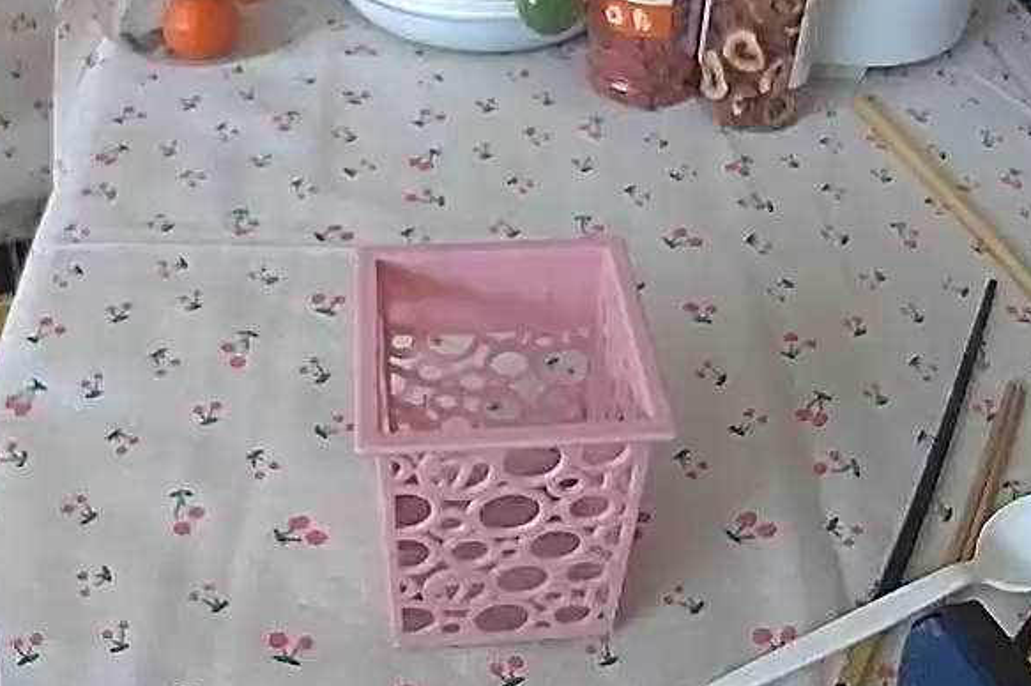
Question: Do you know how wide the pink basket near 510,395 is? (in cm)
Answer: 7.5 centimeters.

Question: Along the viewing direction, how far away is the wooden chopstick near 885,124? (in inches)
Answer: 21.2 inches.

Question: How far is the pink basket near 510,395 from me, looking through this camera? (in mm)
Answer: 347 millimeters.

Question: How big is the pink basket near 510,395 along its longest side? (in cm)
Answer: 12.0 centimeters.

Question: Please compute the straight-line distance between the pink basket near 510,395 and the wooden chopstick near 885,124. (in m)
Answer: 0.310 meters.

